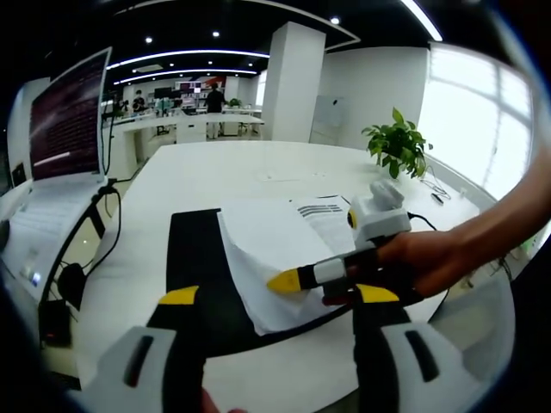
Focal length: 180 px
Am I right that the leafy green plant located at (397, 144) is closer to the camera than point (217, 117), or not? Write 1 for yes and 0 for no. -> 1
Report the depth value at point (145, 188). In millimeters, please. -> 459 millimeters, roughly.
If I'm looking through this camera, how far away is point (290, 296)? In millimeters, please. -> Around 227 millimeters.
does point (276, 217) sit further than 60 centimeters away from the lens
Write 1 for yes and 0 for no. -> 0
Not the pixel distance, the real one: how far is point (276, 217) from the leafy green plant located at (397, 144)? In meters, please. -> It comes to 0.772 meters.
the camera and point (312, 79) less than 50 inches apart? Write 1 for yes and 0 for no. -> 0
